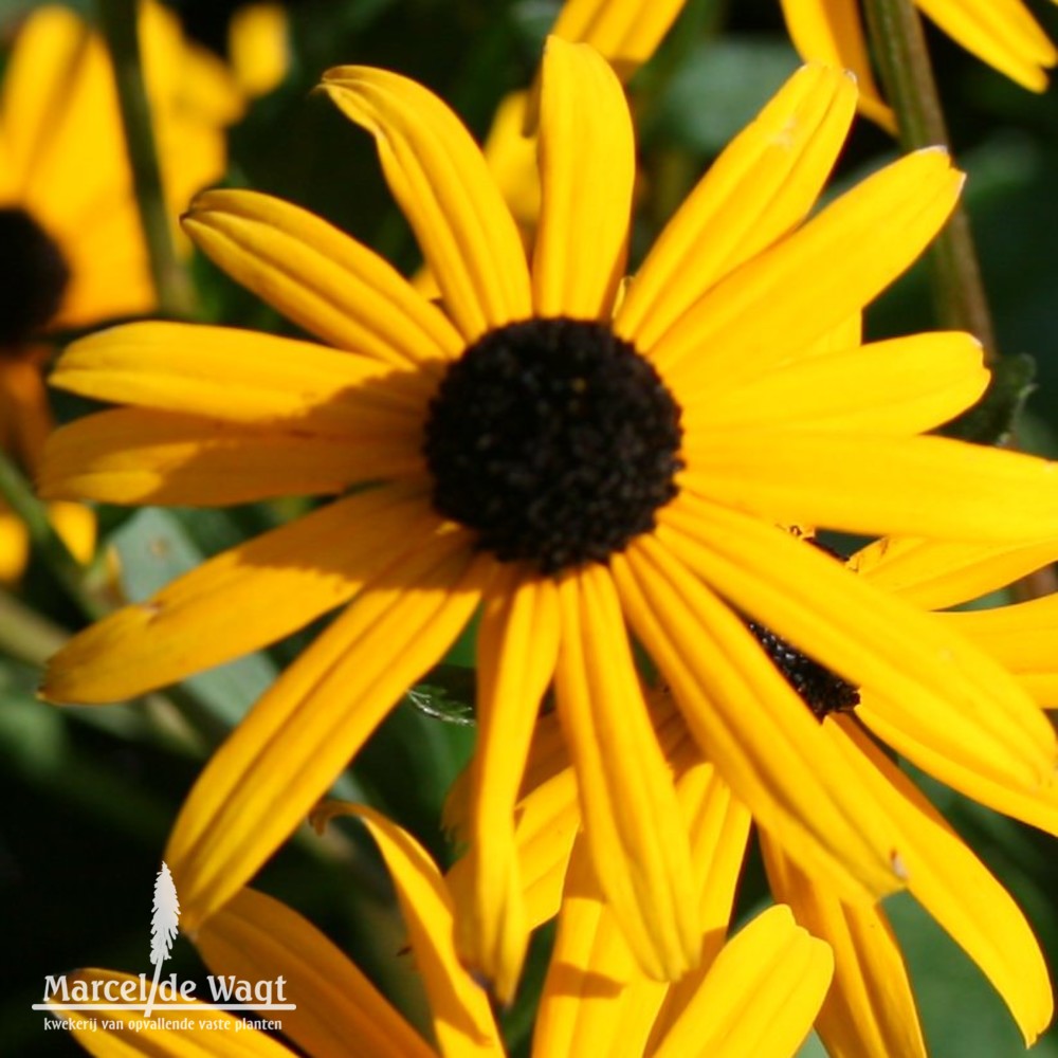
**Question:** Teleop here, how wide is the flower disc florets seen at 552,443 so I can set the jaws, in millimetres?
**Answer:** 16 millimetres

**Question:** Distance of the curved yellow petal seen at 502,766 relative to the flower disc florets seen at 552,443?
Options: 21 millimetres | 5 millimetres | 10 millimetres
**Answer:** 21 millimetres

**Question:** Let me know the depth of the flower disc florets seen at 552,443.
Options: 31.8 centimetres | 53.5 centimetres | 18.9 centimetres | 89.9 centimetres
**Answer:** 18.9 centimetres

